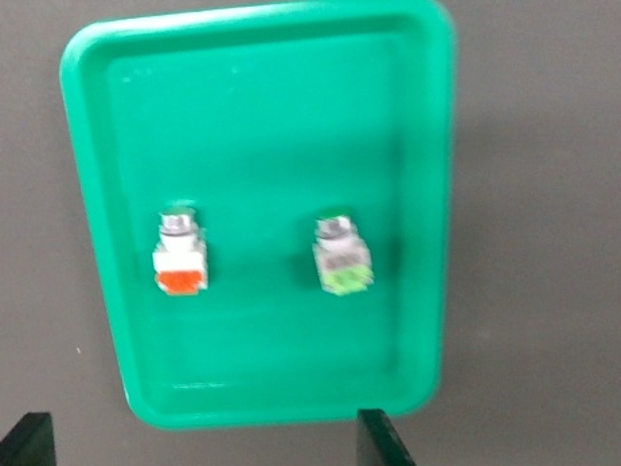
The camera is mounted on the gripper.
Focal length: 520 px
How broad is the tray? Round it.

11 inches

